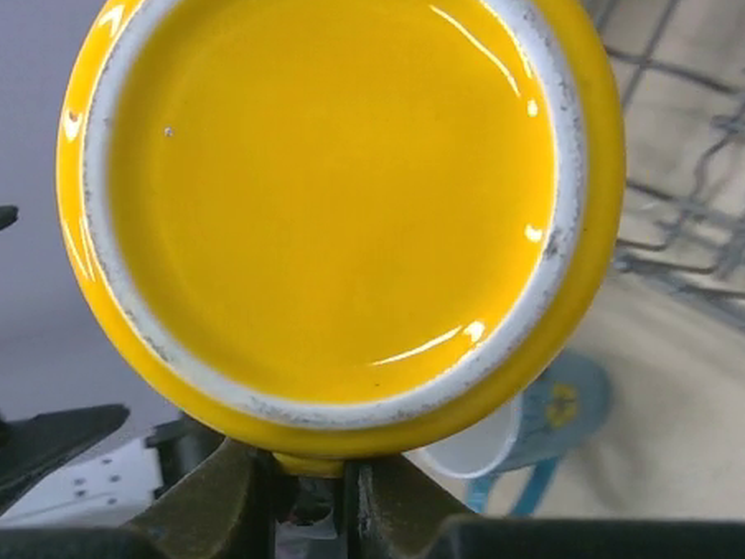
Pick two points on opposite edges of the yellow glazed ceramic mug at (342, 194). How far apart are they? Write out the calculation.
True size ≈ 8.0 cm
Edge pixels: (58, 194), (620, 194)
Size in pixels = 620 - 58 = 562 px
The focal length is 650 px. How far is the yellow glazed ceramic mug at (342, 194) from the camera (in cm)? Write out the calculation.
Distance from the camera = focal length * true size / size in pixels = 650 * 8.0 / 562 = 9.3 cm
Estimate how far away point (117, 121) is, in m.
0.092
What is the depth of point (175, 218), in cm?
9.7
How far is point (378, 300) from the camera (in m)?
0.094
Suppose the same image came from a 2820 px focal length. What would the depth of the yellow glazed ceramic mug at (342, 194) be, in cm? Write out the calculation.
Distance from the camera = focal length * true size / size in pixels = 2820 * 8.0 / 562 = 40.1 cm
